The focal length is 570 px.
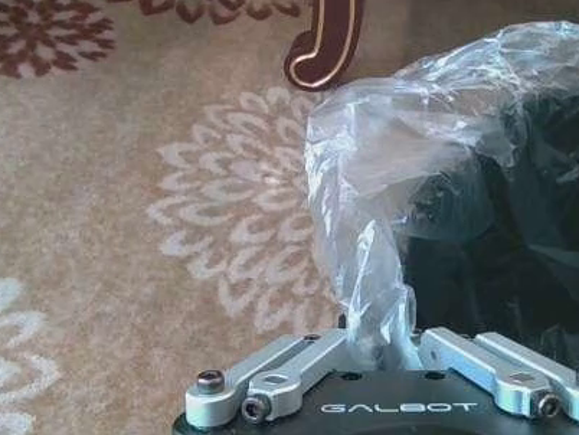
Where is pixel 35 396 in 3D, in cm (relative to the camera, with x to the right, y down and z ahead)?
(-21.5, 15.2, 51.5)

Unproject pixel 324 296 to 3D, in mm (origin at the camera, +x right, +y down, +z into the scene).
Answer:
(39, 83, 611)

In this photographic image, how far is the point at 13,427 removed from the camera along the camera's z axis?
49.8cm

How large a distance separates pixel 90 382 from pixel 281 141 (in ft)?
1.24

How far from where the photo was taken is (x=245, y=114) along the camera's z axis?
2.586 ft

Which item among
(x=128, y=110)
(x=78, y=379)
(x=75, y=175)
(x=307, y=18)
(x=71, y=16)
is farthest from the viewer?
(x=307, y=18)

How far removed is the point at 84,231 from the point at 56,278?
6.3cm

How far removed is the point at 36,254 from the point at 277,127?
0.34 metres

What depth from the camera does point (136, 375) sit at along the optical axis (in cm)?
53.6

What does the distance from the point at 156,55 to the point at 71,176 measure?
261 millimetres

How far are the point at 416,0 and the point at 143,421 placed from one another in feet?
2.96

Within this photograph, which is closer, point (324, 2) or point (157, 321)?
point (157, 321)

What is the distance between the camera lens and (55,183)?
66.9cm

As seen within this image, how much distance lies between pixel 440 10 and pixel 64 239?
31.65 inches

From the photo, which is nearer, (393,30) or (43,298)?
(43,298)

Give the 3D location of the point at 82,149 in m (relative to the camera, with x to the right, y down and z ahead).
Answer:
(-0.246, -0.083, 0.707)

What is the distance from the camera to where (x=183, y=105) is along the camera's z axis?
78.2 centimetres

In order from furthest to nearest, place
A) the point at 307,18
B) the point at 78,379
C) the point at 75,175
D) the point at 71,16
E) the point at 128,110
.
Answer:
1. the point at 307,18
2. the point at 71,16
3. the point at 128,110
4. the point at 75,175
5. the point at 78,379

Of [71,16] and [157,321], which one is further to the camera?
[71,16]

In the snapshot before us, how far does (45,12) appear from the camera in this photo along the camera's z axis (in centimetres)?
87.8

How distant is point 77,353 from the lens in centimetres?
54.3

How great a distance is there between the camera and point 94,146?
713 mm

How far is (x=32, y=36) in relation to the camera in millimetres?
835
